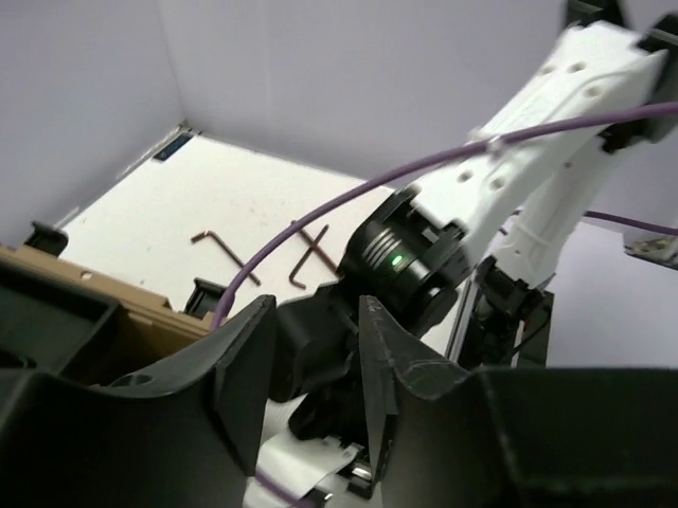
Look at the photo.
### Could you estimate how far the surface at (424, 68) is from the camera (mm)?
698

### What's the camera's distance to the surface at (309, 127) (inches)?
34.5

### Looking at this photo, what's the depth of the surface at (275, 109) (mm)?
883

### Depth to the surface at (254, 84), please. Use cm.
86.1

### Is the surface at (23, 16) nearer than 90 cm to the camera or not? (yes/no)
Yes.

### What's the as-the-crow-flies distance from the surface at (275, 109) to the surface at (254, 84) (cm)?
6.5

